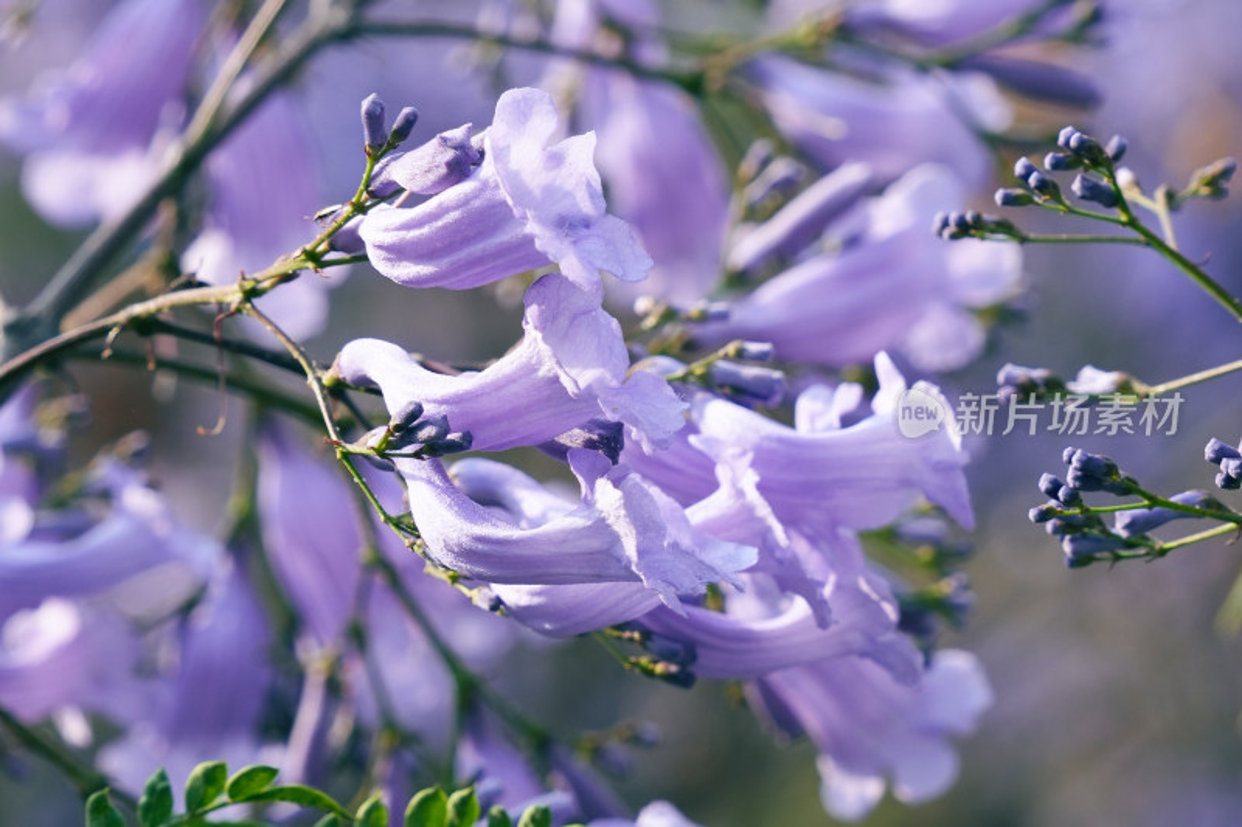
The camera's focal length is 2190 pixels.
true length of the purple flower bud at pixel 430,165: 1.3cm
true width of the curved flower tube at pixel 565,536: 1.7cm
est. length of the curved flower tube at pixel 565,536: 4.3cm
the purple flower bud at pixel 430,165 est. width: 0.6cm
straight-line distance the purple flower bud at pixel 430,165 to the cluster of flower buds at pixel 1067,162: 9.0cm
